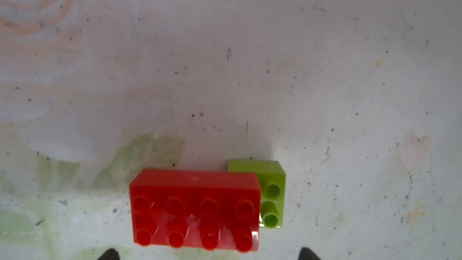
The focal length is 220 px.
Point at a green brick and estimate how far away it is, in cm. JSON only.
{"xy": [271, 175], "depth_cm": 12.1}
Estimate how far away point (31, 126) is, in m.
0.11
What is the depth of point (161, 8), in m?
0.11
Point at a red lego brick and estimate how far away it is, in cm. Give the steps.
Position in the image: (190, 209)
Edge pixels: (131, 207), (259, 212)
Size in pixels = √((259 - 131)² + (212 - 207)²) = 128 px
Physical size ≈ 6.2 cm
Distance from the camera = focal length · physical size / size in pixels = 220 · 6.2 / 128 = 10.7 cm
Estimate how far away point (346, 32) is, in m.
0.14
